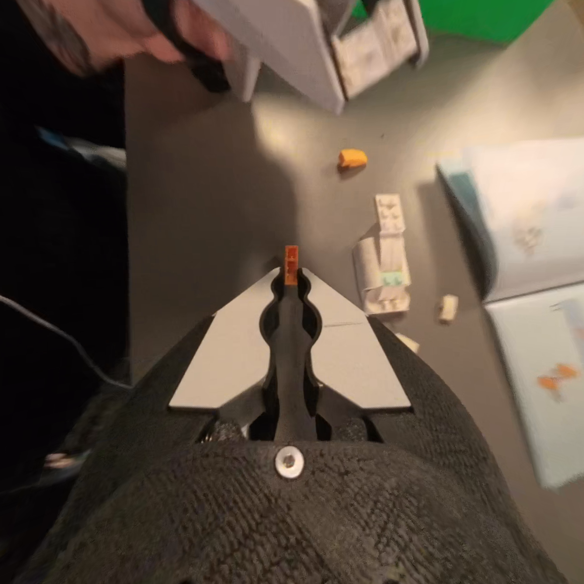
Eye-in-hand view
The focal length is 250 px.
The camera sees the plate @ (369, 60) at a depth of 8.8cm.
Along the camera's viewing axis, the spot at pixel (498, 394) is 17.1cm out.
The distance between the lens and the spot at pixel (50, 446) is 21.5cm.
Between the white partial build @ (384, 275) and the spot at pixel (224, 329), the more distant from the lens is the white partial build @ (384, 275).
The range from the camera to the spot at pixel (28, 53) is 16.0cm.
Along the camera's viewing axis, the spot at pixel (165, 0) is 9.7cm out.
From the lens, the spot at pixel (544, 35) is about 27.1cm away.
